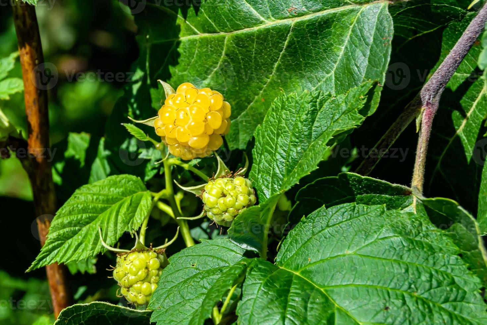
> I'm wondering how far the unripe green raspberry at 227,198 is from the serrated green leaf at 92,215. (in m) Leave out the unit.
0.042
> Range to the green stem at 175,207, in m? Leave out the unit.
0.202
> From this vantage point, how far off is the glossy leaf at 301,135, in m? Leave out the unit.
0.177
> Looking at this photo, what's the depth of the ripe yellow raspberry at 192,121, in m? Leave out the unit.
0.178
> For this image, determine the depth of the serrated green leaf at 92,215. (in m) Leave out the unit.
0.195
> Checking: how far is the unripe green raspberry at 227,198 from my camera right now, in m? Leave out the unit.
0.177
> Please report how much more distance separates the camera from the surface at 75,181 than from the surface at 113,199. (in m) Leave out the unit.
0.038
